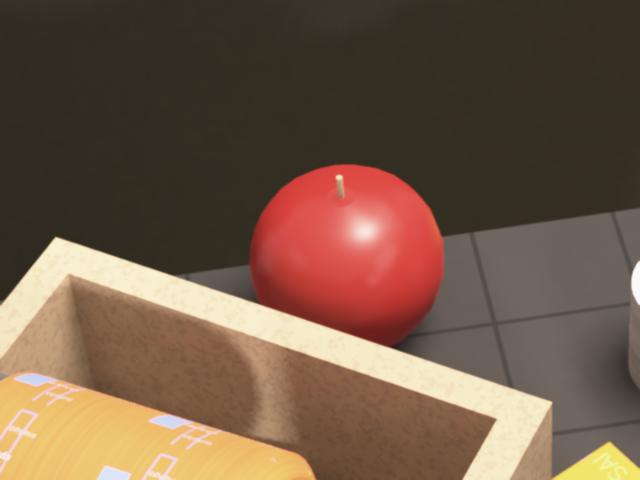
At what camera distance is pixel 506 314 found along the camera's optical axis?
33.71 inches

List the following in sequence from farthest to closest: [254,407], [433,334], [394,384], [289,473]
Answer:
[433,334] > [254,407] > [394,384] > [289,473]

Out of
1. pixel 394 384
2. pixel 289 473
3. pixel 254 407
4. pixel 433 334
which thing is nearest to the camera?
pixel 289 473

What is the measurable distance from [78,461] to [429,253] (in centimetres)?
20.2

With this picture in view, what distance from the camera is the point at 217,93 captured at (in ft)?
4.003

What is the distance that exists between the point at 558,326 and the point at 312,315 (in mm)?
107

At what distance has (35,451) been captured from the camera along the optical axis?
2.187 feet

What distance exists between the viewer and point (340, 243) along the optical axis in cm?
79.9

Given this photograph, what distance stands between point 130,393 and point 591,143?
53.5 cm

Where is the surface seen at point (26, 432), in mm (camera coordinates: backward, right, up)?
(-672, -92, -61)

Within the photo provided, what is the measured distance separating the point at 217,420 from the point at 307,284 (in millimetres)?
62

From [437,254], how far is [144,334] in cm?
11.8

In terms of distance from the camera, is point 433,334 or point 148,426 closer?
point 148,426

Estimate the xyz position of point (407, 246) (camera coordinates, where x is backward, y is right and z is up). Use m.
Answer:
(-0.806, 0.033, -0.002)

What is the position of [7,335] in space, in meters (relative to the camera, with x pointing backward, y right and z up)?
(-0.766, -0.112, -0.034)

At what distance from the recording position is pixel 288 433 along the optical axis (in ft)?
2.589

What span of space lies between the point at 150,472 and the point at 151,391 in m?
0.161

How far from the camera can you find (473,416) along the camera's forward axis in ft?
2.389

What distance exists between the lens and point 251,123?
124.0 centimetres

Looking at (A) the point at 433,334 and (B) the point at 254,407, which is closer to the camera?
(B) the point at 254,407

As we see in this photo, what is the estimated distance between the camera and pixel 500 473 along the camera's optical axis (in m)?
0.706

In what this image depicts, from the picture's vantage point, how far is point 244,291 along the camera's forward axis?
0.876m
